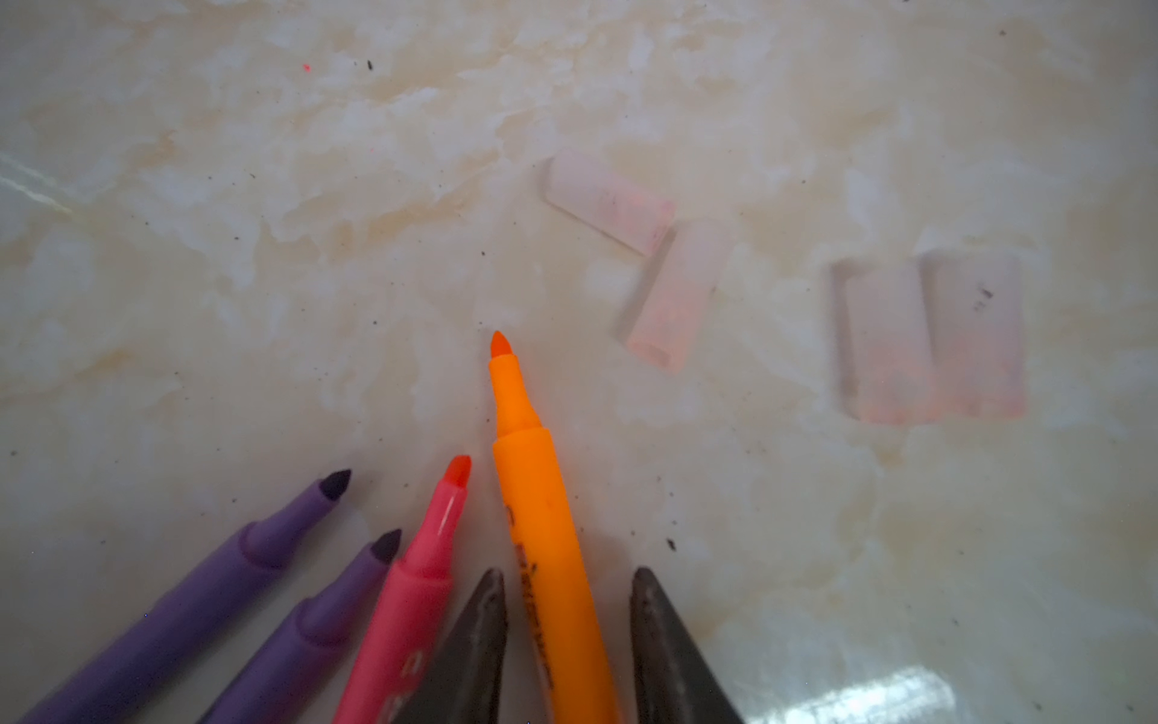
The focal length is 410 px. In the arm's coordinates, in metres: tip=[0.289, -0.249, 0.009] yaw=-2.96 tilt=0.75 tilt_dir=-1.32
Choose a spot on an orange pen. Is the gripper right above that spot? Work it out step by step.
Orange pen: pixel (556, 592)
Where the gripper would land: (560, 596)
Gap right in the image ~ -0.001 m
Gap up in the image ~ 0.002 m
Image right, in the arm's axes = (cos(yaw), sin(yaw)) = (cos(-2.96), sin(-2.96)) = (-0.984, -0.181)
Image up, in the arm's axes = (-sin(yaw), cos(yaw)) = (0.181, -0.984)
Move = gap right * image right + gap up * image up = -0.001 * (-0.984, -0.181) + 0.002 * (0.181, -0.984) = (0.001, -0.002) m
Goal = tip + move = (0.289, -0.249) + (0.001, -0.002) = (0.290, -0.251) m
Length of the move = sqrt(0.001**2 + (-0.002)**2) = 0.002 m
Lined up (within 0.02 m)? 0.002 < 0.02, so yes
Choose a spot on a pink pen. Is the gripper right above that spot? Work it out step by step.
Pink pen: pixel (416, 589)
Where the gripper would land: (560, 596)
Gap right in the image ~ -0.032 m
Gap up in the image ~ 0.002 m
Image right, in the arm's axes = (cos(yaw), sin(yaw)) = (cos(-2.96), sin(-2.96)) = (-0.984, -0.181)
Image up, in the arm's axes = (-sin(yaw), cos(yaw)) = (0.181, -0.984)
Move = gap right * image right + gap up * image up = -0.032 * (-0.984, -0.181) + 0.002 * (0.181, -0.984) = (0.032, 0.004) m
Goal = tip + move = (0.289, -0.249) + (0.032, 0.004) = (0.321, -0.245) m
Length of the move = sqrt(0.032**2 + 0.004**2) = 0.032 m
Lined up (within 0.02 m)? 0.032 >= 0.02, so no
